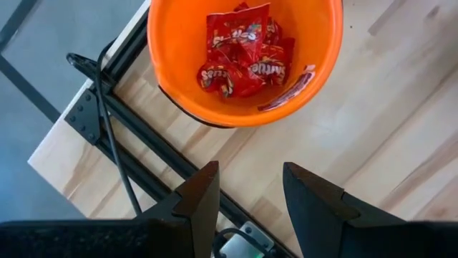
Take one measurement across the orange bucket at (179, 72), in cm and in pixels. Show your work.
Physical size: about 15.6 cm
Edges: (152, 63), (334, 63)
Apparent size = 334 - 152 = 182 px
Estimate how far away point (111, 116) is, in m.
0.352
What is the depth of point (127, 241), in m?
0.036
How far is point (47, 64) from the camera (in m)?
1.257
